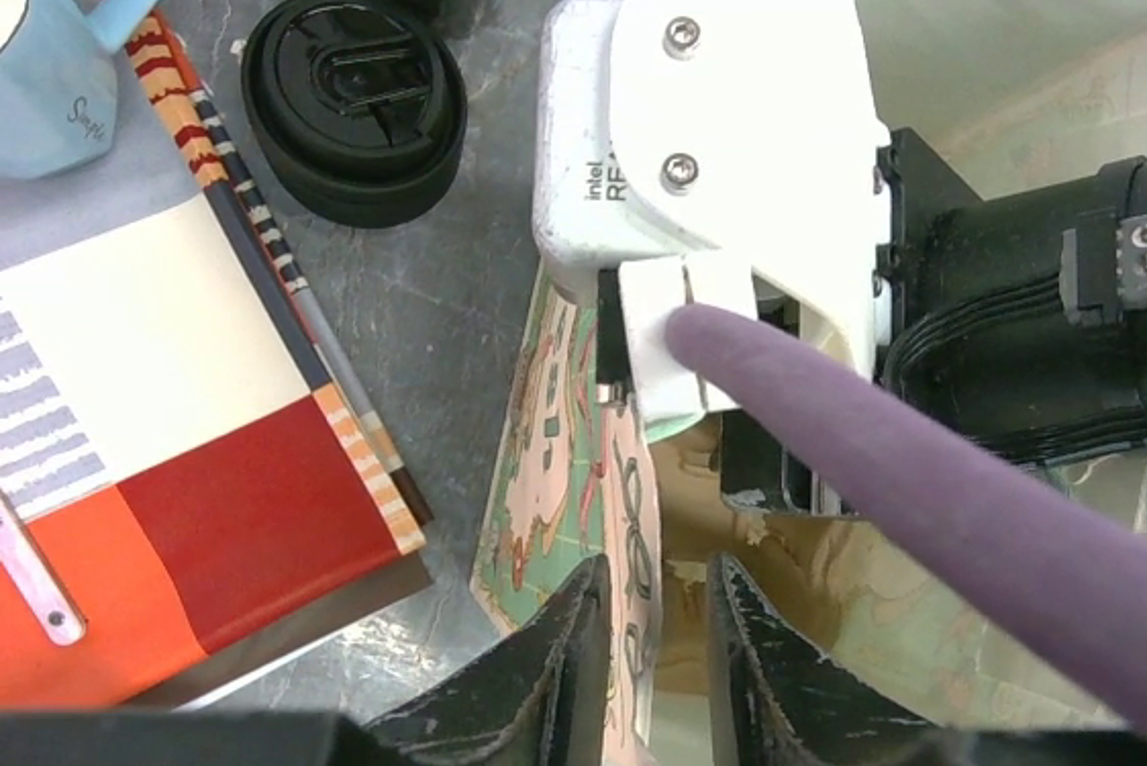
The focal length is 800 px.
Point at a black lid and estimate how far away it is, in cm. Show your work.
Location: (356, 94)
Edges: (247, 108), (466, 108)
Apparent size = 466 - 247 = 219 px
True size ≈ 8.7 cm
Depth = focal length × true size / apparent size = 800 × 8.7 / 219 = 31.8 cm
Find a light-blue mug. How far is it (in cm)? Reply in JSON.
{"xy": [56, 48], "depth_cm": 26.4}
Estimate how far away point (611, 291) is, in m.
0.113
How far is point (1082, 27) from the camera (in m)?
0.210
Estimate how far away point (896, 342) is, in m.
0.158
